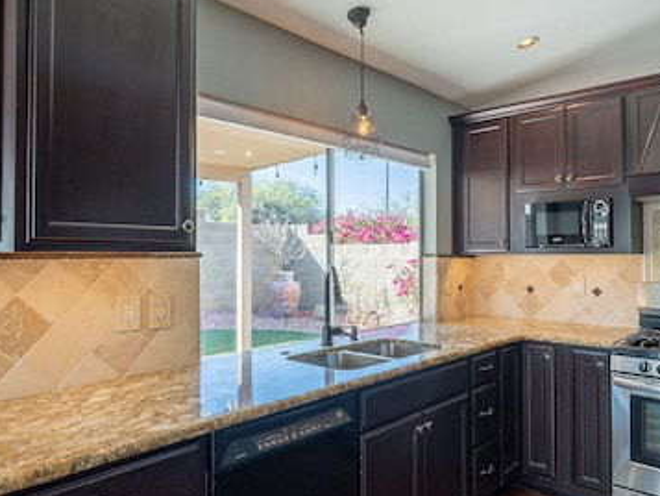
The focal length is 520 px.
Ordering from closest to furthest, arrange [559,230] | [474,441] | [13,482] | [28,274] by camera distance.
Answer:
1. [13,482]
2. [28,274]
3. [474,441]
4. [559,230]

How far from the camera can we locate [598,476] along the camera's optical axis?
9.37 ft

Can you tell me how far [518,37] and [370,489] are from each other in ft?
8.44

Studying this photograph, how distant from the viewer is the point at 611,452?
280 centimetres

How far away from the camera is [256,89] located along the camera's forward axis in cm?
253

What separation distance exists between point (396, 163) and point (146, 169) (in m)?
2.18

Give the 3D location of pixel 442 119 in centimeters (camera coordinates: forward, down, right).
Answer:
(382, -96, 85)

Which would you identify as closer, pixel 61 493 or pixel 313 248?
pixel 61 493

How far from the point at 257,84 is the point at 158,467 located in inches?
70.5

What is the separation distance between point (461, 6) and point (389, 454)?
2.22 meters

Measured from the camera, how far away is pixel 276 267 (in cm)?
308

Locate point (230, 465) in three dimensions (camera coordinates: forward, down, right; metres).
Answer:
(1.59, 0.67, -0.30)

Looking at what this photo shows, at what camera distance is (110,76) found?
64.0 inches

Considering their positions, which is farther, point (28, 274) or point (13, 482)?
point (28, 274)

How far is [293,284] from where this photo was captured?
10.3 feet

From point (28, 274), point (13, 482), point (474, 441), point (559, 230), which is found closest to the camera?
point (13, 482)

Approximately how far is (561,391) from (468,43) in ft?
6.98

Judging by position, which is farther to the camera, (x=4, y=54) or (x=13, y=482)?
(x=4, y=54)

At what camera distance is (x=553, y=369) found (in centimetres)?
303

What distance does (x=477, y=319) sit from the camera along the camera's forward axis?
12.8 feet

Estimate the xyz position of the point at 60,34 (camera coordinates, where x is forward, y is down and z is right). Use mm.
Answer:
(1518, -617, -777)

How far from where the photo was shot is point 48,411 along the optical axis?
1635mm

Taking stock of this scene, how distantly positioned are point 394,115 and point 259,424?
2.33 meters
